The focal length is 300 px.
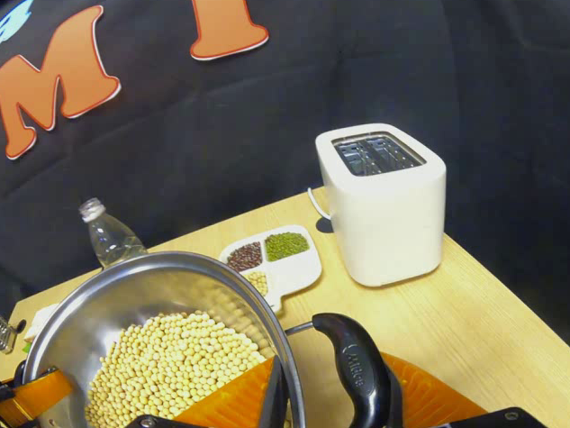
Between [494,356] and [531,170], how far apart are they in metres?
0.510

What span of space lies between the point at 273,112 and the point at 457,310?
544mm

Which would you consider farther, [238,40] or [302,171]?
[302,171]

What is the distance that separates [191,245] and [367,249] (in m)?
0.375

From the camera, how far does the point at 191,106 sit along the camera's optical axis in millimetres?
552

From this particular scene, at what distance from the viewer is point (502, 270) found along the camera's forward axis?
612mm

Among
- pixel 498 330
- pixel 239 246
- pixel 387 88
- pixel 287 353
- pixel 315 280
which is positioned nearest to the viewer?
pixel 287 353

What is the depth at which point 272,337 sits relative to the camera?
0.137m

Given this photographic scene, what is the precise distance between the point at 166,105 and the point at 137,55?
15.5cm

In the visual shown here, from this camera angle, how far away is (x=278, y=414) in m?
0.083

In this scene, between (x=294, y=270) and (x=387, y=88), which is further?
(x=387, y=88)

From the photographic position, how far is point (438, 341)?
23.6 centimetres

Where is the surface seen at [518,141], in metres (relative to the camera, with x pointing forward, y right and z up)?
(0.469, 0.509, 0.197)

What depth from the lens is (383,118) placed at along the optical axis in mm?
637

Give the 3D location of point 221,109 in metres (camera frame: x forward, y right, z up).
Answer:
(0.568, -0.141, 0.251)

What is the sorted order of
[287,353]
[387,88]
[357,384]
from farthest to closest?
[387,88], [287,353], [357,384]

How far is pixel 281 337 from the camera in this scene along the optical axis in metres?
0.128

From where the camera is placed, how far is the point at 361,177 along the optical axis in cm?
27.5

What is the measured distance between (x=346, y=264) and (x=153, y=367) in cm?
25.9

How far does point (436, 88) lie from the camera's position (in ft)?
2.004

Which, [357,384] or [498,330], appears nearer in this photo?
[357,384]

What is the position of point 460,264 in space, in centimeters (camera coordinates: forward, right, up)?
(31.8, 22.6, -7.3)

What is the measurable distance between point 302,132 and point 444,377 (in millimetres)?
584
